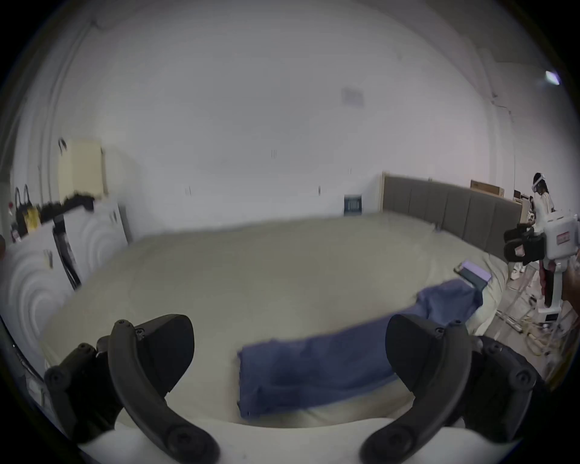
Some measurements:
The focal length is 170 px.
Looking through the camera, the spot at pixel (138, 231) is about 41.3 inches away.
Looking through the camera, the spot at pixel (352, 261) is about 24.5 inches away.
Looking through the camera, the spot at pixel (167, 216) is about 42.6 inches away.
